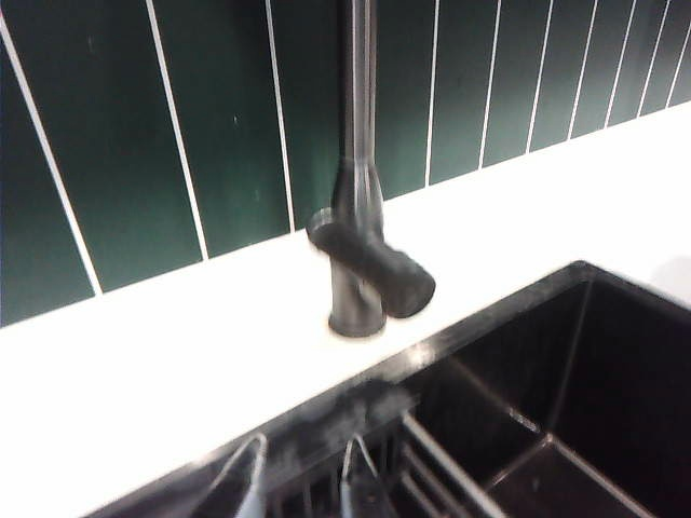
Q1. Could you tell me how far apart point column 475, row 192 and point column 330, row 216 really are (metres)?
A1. About 0.310 metres, straight-line.

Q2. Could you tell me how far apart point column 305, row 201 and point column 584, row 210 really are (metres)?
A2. About 0.345 metres, straight-line.

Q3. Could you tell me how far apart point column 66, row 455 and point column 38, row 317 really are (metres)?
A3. About 0.094 metres, straight-line.

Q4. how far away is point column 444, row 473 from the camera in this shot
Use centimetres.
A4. 30.8 centimetres.

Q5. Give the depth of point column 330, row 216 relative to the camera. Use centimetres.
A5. About 25.7 centimetres.

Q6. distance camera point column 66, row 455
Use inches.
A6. About 12.0 inches from the camera.

